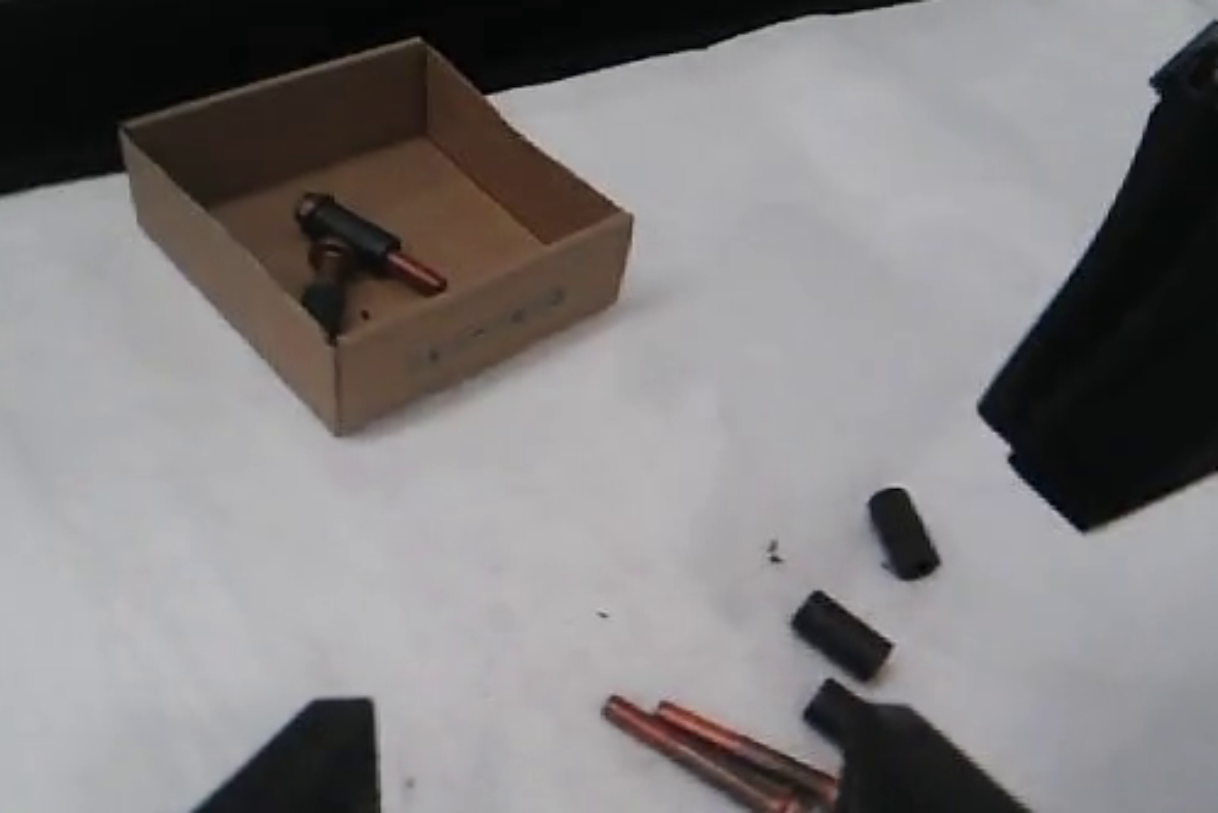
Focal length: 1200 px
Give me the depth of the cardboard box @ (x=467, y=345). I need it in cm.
Depth: 48.0 cm.
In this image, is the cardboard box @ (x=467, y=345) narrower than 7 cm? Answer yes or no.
No.
